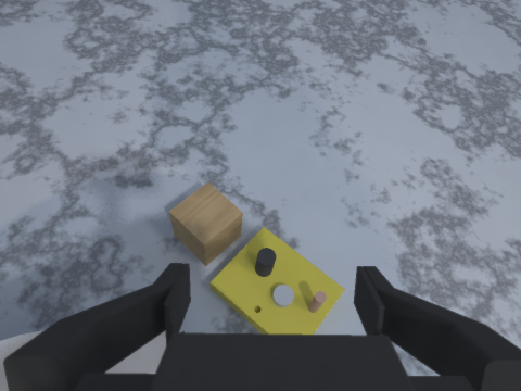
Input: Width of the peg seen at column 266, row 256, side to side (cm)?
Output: 1.4 cm
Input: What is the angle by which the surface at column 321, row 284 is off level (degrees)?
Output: 0°
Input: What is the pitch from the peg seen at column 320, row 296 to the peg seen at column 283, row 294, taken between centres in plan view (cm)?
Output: 2.4 cm
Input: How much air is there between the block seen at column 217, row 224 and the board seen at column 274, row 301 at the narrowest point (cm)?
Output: 1.2 cm
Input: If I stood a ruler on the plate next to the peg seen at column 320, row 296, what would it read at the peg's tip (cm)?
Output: 2.4 cm
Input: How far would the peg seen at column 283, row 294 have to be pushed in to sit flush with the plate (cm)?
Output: 0.6 cm
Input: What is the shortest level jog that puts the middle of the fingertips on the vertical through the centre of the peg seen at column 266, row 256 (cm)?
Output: 6.2 cm
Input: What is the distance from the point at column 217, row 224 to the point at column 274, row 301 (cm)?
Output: 7.0 cm
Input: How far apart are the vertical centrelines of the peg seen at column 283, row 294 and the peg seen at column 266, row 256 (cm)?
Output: 2.7 cm
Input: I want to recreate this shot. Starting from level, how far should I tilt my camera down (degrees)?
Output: 56°
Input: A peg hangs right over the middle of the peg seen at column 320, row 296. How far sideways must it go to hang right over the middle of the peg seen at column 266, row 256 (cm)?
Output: 4.7 cm
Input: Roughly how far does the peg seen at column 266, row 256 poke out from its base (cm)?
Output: 2.3 cm
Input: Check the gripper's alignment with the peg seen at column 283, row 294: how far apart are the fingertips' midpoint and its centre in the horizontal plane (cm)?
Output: 4.6 cm
